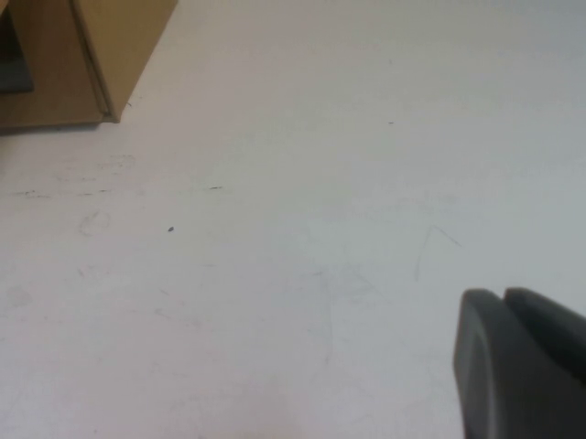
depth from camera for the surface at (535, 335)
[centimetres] 8.5 centimetres
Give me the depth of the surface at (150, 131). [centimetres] 43.0 centimetres
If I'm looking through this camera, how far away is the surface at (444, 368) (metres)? 0.253 metres
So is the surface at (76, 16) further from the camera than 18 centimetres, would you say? yes
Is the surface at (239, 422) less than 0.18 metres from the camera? no
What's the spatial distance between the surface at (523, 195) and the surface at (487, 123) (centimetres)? 8.5 centimetres
